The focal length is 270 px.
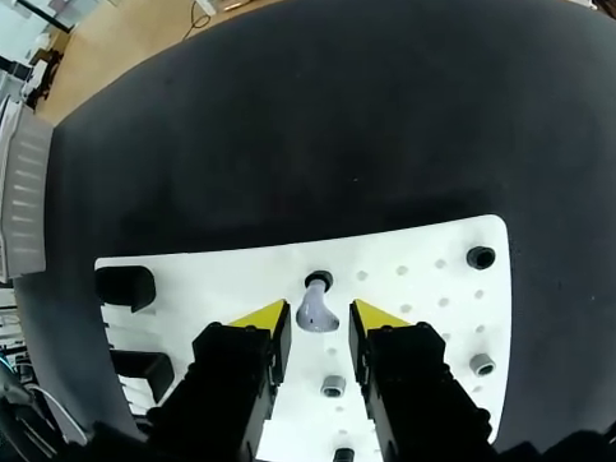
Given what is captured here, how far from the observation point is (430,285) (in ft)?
0.39

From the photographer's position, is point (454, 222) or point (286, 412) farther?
point (286, 412)

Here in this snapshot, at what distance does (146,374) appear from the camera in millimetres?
121

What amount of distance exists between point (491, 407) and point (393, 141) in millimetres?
169

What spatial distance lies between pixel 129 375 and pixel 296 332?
0.14m

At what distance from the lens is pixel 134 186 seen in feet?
0.59

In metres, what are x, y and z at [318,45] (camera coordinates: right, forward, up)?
(0.005, 0.144, 0.118)

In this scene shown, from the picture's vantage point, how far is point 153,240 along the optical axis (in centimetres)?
17.2

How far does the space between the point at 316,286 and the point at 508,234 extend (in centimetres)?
10.2

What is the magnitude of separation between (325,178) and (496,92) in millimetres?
116

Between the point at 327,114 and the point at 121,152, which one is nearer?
the point at 327,114

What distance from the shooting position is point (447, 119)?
123 mm

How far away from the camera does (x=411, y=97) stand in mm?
128

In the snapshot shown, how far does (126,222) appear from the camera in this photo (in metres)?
0.18

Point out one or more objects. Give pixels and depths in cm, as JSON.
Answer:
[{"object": "white board", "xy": [427, 278], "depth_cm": 11.9}, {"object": "lavender earbud", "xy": [316, 315], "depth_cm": 9.8}]

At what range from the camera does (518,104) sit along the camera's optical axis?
0.11 m

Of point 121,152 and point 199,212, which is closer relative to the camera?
point 199,212

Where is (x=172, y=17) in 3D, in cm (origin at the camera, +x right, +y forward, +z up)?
(-94.8, 120.0, 137.6)
